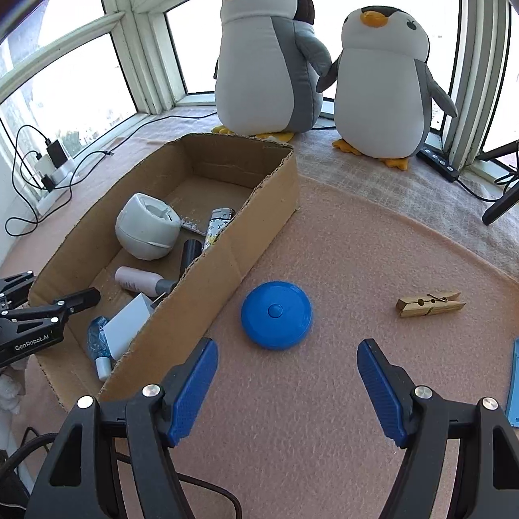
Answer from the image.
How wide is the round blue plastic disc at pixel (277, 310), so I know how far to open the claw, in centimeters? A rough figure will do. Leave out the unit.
5
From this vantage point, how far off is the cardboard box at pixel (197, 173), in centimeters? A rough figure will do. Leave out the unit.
28
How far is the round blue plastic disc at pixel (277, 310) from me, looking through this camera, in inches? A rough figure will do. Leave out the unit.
7
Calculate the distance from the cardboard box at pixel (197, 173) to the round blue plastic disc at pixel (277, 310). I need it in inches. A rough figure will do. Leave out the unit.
9
